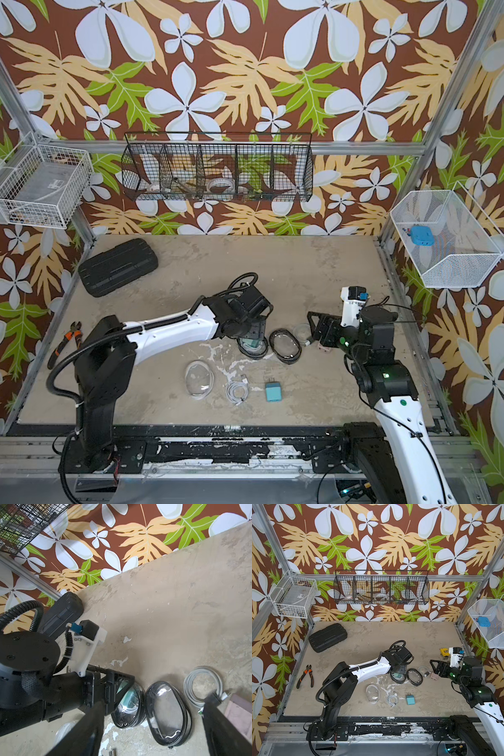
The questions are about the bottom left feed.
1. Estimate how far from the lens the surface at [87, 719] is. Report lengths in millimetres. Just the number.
81
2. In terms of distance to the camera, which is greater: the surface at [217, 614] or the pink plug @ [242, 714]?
surface at [217, 614]
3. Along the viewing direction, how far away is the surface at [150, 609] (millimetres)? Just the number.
440
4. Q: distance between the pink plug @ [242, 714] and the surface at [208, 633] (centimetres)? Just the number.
15.6
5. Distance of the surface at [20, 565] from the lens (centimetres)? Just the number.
81.5
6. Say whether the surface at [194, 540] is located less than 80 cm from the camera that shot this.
yes
